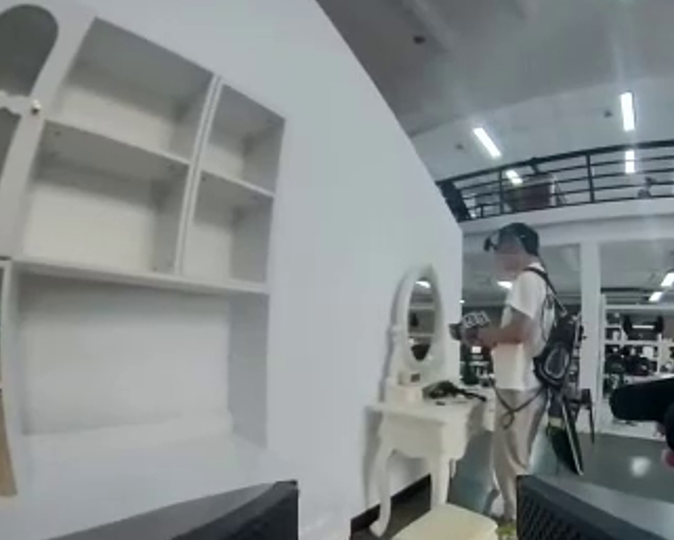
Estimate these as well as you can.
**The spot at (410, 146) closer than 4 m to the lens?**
Yes.

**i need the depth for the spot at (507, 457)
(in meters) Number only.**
1.22

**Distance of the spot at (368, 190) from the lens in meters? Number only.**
1.79

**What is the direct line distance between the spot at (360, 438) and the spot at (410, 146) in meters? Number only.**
1.92

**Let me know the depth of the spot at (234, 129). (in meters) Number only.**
1.21

